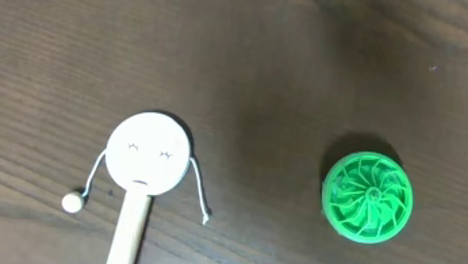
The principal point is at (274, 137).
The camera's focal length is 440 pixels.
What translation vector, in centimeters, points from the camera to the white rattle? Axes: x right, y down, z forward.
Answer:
(-7.5, 1.2, 26.4)
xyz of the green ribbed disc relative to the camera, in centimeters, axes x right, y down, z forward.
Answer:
(5.2, 2.6, 24.9)
